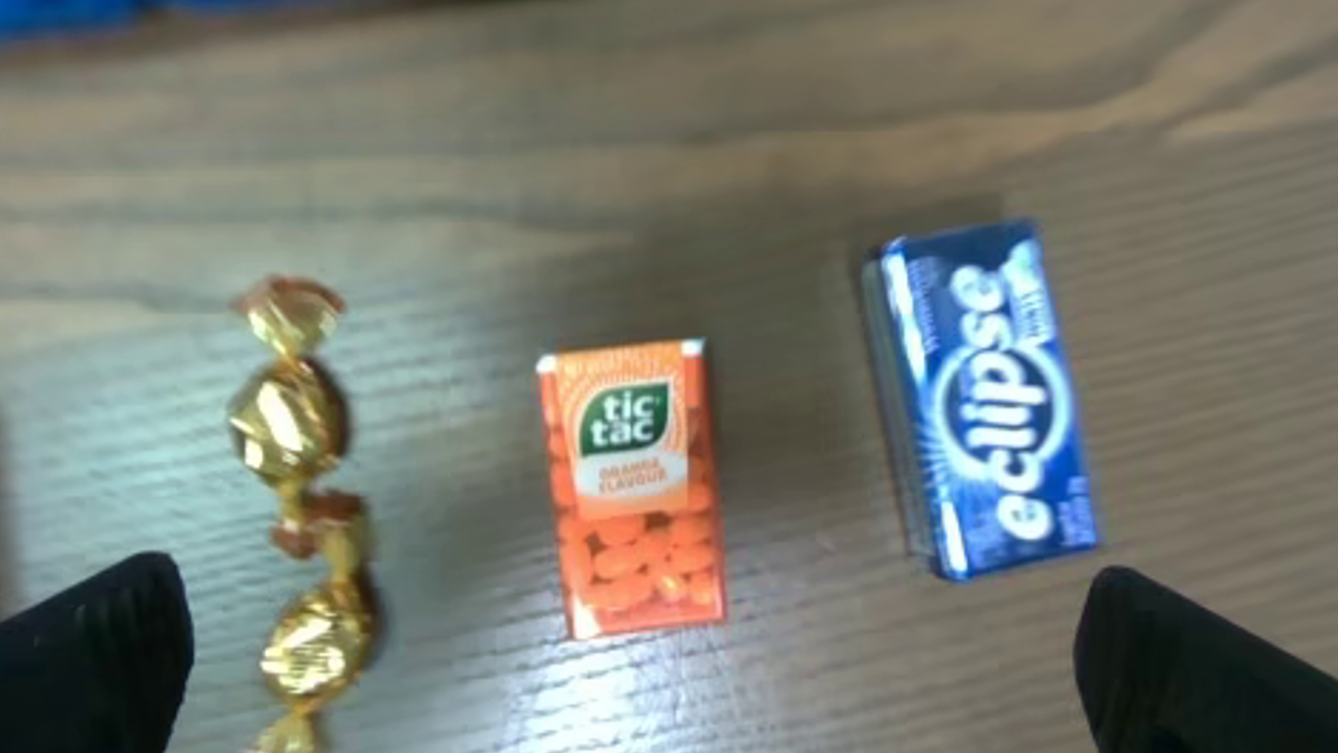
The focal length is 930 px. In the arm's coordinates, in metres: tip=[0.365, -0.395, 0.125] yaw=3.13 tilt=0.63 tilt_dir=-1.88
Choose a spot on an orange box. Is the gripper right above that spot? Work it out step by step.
Orange box: at (634, 489)
Spot straight below the gripper: (537, 497)
Gap right in the picture: about 0.021 m
Gap up in the picture: about 0.003 m
Picture right, in the arm's axes = (cos(yaw), sin(yaw)) = (cos(3.13), sin(3.13)) = (-1.000, 0.012)
Picture up, in the arm's axes = (-sin(yaw), cos(yaw)) = (-0.012, -1.000)
Move = gap right * picture right + gap up * picture up = 0.021 * (-1.000, 0.012) + 0.003 * (-0.012, -1.000) = (-0.021, -0.003) m
New position = tip + move = (0.365, -0.395) + (-0.021, -0.003) = (0.344, -0.398) m
Length of the move = sqrt((-0.021)^2 + (-0.003)^2) = 0.021 m
Lined up (within 0.02 m)? 0.021 >= 0.02, so no
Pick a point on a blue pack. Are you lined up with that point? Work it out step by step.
Blue pack: at (985, 443)
Spot straight below the gripper: (537, 497)
Gap right in the picture: about 0.100 m
Gap up in the picture: about 0.015 m
Picture right, in the arm's axes = (cos(yaw), sin(yaw)) = (cos(3.13), sin(3.13)) = (-1.000, 0.012)
Picture up, in the arm's axes = (-sin(yaw), cos(yaw)) = (-0.012, -1.000)
Move = gap right * picture right + gap up * picture up = 0.100 * (-1.000, 0.012) + 0.015 * (-0.012, -1.000) = (-0.100, -0.014) m
New position = tip + move = (0.365, -0.395) + (-0.100, -0.014) = (0.265, -0.409) m
Length of the move = sqrt((-0.100)^2 + (-0.014)^2) = 0.101 m
Lined up (within 0.02 m)? 0.101 >= 0.02, so no
